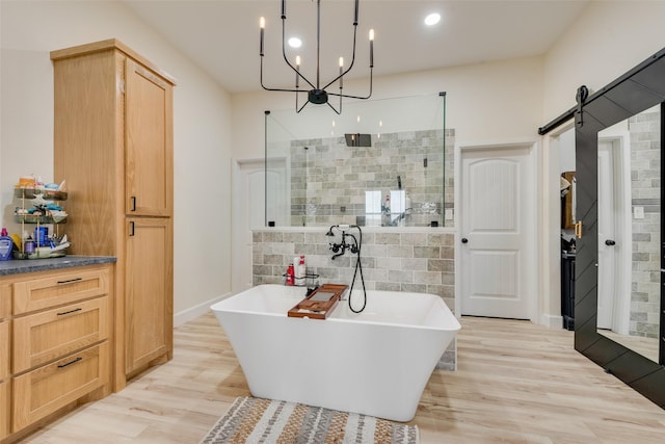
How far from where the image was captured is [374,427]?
4.83ft

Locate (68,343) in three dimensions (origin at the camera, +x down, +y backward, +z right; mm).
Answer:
(650, -1529, -1413)

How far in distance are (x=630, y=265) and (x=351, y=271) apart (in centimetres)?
182

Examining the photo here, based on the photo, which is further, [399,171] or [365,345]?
[399,171]

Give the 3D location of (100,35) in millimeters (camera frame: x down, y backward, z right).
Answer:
(-1415, -2178, -1767)

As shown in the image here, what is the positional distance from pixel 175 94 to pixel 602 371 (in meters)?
4.29

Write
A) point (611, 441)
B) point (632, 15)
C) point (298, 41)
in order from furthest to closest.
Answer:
1. point (298, 41)
2. point (632, 15)
3. point (611, 441)

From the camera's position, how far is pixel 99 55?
177 centimetres

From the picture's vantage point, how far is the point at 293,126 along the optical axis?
3006mm

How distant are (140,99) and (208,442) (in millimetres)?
2074

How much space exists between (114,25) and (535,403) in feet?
13.1

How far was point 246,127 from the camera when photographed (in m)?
3.84

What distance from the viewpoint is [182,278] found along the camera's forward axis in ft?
9.78

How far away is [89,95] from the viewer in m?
1.79

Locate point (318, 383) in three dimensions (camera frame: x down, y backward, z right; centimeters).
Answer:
(91, -162, -8)

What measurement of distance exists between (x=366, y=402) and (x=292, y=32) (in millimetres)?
3026

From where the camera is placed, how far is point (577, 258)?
2373 mm

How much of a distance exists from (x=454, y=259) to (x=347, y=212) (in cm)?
99

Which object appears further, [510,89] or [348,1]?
[510,89]

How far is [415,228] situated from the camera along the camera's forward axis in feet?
7.27

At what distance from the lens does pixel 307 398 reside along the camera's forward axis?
5.43 feet

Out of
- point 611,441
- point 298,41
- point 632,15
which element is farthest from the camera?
point 298,41

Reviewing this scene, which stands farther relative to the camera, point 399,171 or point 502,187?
point 502,187
